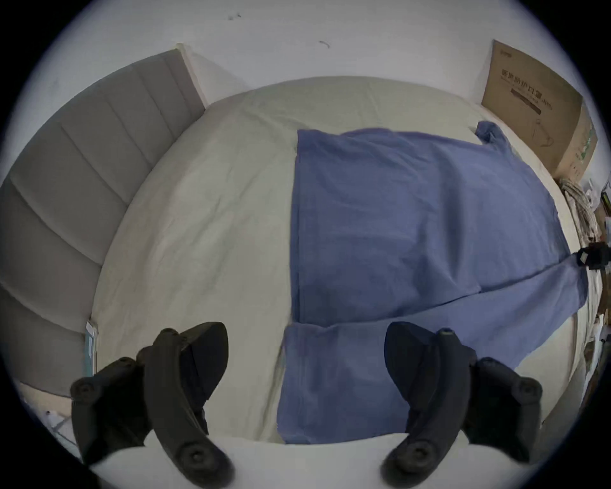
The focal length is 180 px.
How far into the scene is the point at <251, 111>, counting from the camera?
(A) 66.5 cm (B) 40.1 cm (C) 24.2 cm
(B) 40.1 cm

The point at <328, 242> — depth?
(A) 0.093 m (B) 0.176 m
(B) 0.176 m

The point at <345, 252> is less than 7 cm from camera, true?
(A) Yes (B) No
(B) No

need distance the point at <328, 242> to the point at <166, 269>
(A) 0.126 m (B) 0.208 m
(B) 0.208 m

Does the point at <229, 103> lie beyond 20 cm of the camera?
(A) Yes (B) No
(A) Yes

